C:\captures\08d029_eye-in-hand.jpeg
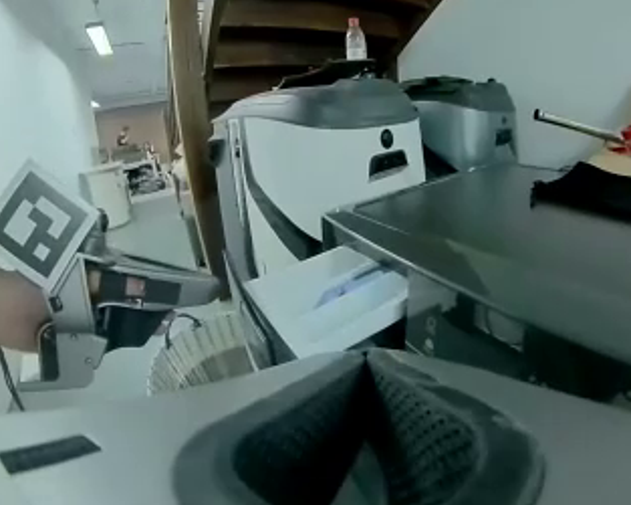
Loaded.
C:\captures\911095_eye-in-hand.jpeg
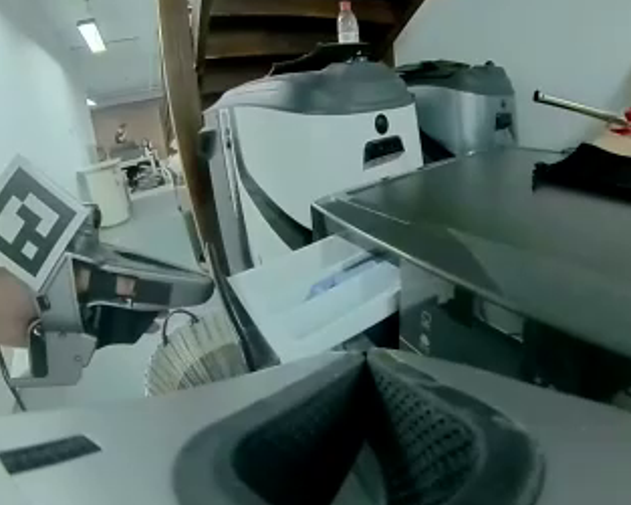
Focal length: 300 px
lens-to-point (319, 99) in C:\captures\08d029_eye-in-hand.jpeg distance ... 26.3 in
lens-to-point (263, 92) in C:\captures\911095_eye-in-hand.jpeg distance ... 26.8 in
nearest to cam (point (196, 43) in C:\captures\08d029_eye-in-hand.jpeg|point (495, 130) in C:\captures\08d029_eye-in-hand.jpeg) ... Point (495, 130) in C:\captures\08d029_eye-in-hand.jpeg
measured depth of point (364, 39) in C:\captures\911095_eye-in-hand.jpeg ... 67.3 in
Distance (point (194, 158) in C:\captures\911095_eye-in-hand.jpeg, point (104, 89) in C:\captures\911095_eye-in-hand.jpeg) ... 241.3 in
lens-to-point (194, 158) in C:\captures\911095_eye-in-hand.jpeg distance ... 61.5 in
